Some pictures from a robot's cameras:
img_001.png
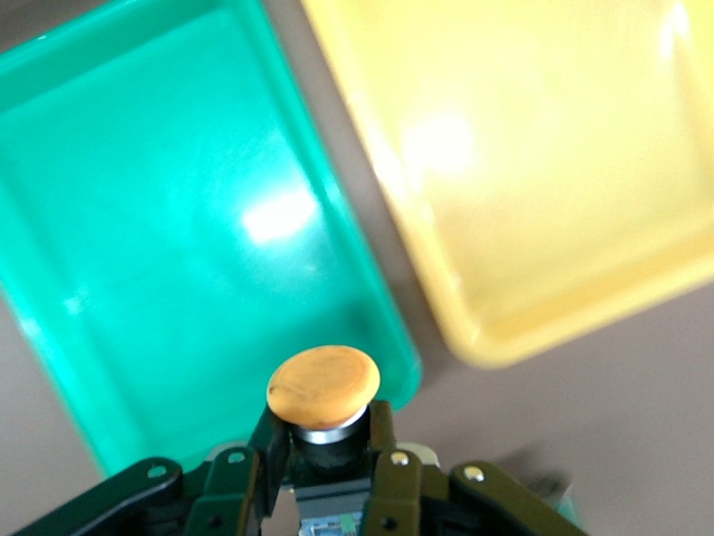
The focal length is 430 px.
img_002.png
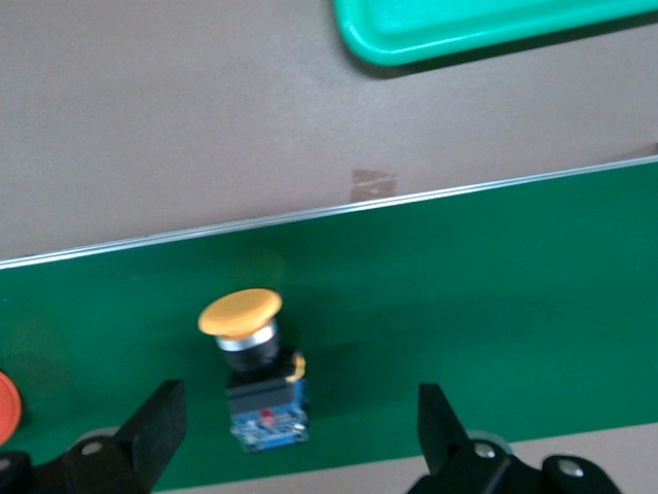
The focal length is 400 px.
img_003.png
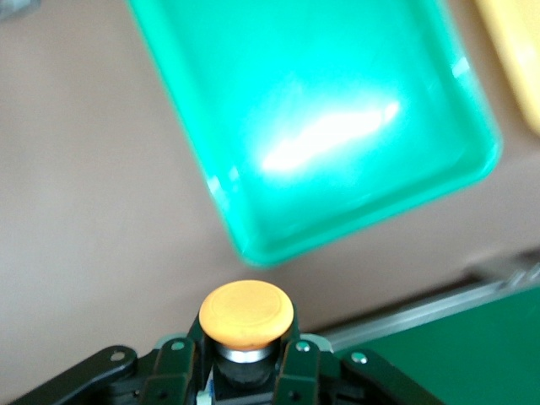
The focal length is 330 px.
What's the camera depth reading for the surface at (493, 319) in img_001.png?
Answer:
The depth of the surface at (493, 319) in img_001.png is 0.333 m.
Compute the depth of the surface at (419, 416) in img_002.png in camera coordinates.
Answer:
The camera sees the surface at (419, 416) in img_002.png at a depth of 0.144 m.
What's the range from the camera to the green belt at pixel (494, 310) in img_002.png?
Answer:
In camera coordinates, the green belt at pixel (494, 310) in img_002.png has a depth of 0.210 m.
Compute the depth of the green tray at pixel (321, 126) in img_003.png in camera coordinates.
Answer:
The green tray at pixel (321, 126) in img_003.png lies at roughly 0.319 m from the camera.
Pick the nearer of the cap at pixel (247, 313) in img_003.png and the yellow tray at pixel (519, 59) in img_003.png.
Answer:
When the cap at pixel (247, 313) in img_003.png and the yellow tray at pixel (519, 59) in img_003.png are compared by distance to the camera, the closer is the cap.
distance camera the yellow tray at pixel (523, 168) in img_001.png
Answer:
The scene depth at the yellow tray at pixel (523, 168) in img_001.png is 0.316 m.
